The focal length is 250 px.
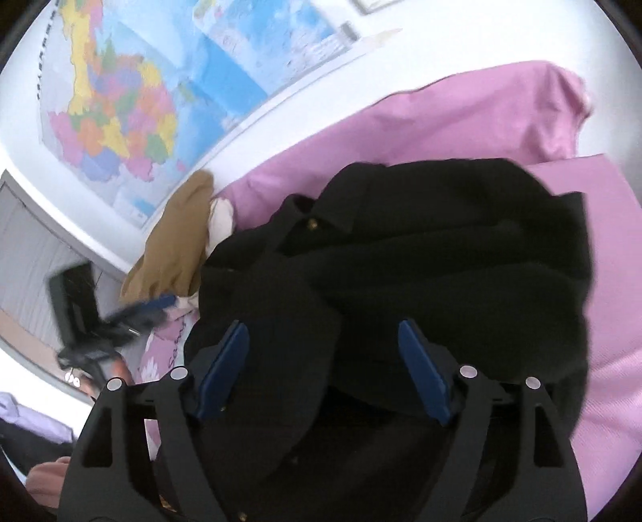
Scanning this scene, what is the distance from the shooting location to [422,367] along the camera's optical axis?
0.265 feet

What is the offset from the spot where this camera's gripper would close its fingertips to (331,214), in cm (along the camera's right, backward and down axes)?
(1.1, -14.8, -9.3)

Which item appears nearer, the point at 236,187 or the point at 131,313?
the point at 131,313

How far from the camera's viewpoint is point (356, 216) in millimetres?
255

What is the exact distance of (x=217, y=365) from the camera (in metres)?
0.08

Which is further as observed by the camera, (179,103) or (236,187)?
(236,187)

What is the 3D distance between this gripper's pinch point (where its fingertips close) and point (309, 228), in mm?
191

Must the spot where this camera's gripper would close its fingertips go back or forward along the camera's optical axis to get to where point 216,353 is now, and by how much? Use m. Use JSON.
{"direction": "back", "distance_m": 0.048}

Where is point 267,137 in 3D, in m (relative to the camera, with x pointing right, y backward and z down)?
(-0.097, -0.397, -0.228)

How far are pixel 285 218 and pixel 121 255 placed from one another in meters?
0.94

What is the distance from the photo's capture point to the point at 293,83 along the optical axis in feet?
1.02

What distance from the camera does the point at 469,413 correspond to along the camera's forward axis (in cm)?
5.0

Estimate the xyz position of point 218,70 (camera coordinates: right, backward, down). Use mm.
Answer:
(-151, -257, -285)

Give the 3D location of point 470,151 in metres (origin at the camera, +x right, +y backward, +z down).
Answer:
(0.217, -0.284, -0.163)

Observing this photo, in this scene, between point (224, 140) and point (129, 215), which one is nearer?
point (224, 140)

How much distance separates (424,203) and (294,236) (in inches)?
6.43

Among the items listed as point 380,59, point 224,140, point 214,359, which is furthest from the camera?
point 224,140

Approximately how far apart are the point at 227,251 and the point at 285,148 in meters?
0.21

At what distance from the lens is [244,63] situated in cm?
26.2

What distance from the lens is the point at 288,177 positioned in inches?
17.41

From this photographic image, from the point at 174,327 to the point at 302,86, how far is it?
19.88 inches

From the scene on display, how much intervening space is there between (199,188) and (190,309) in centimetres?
23.0

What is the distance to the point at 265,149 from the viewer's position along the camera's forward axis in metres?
0.42

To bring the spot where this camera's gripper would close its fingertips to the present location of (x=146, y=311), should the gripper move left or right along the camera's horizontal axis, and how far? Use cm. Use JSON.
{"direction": "left", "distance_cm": 17.8}

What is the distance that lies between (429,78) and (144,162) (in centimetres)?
58.2

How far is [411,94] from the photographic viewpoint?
26.7 centimetres

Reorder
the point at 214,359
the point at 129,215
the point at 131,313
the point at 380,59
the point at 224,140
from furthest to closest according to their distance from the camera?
the point at 129,215 → the point at 224,140 → the point at 380,59 → the point at 131,313 → the point at 214,359
